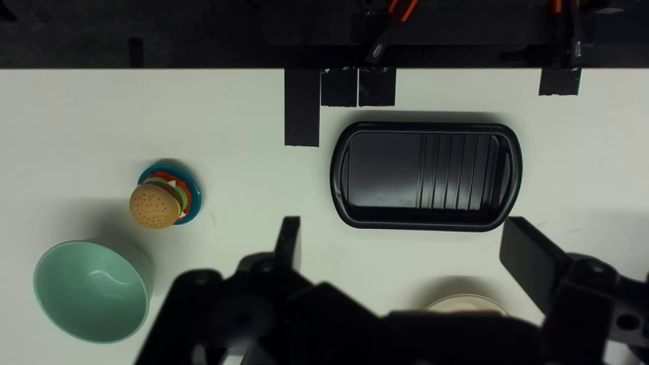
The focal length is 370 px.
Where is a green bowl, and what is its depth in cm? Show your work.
Location: (91, 294)
Edges: (85, 341), (98, 243)
Size in pixels = sqrt((98 - 85)**2 + (341 - 243)**2) = 99 px
True size ~ 14.7 cm
Depth = focal length * true size / size in pixels = 370 * 14.7 / 99 = 54.9 cm
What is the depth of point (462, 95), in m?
0.504
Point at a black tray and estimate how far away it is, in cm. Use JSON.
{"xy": [385, 172], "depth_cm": 53.6}
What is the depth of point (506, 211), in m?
0.523
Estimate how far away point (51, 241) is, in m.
0.609
